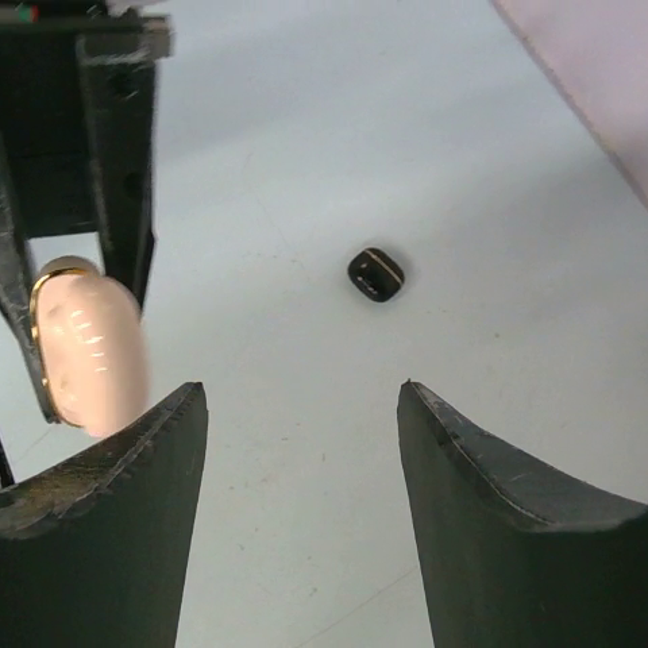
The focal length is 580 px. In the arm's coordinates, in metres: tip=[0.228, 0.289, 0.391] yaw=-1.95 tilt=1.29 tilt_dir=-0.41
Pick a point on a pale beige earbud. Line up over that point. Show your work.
Pale beige earbud: pixel (87, 313)
Going straight down, the gripper lands at: (253, 519)
Gap right in the picture ≈ -0.061 m
Gap up in the picture ≈ 0.027 m
Picture right, in the arm's axes = (cos(yaw), sin(yaw)) = (cos(-1.95), sin(-1.95)) = (-0.370, -0.929)
Picture up, in the arm's axes = (-sin(yaw), cos(yaw)) = (0.929, -0.370)
Move = gap right × picture right + gap up × picture up = -0.061 × (-0.370, -0.929) + 0.027 × (0.929, -0.370) = (0.048, 0.047) m
Target = tip + move = (0.228, 0.289) + (0.048, 0.047) = (0.276, 0.336) m
Length of the move = √(0.048² + 0.047²) = 0.067 m
Lined up to begin with (within 0.02 m)? 0.067 ≥ 0.02, so no
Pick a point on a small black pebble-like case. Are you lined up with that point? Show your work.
Small black pebble-like case: pixel (373, 270)
Going straight down, the gripper lands at: (253, 519)
Gap right in the picture ≈ 0.107 m
Gap up in the picture ≈ 0.230 m
Picture right, in the arm's axes = (cos(yaw), sin(yaw)) = (cos(-1.95), sin(-1.95)) = (-0.370, -0.929)
Picture up, in the arm's axes = (-sin(yaw), cos(yaw)) = (0.929, -0.370)
Move = gap right × picture right + gap up × picture up = 0.107 × (-0.370, -0.929) + 0.230 × (0.929, -0.370) = (0.174, -0.185) m
Target = tip + move = (0.228, 0.289) + (0.174, -0.185) = (0.402, 0.104) m
Length of the move = √(0.174² + (-0.185)²) = 0.254 m
Lined up (within 0.02 m)? 0.254 ≥ 0.02, so no
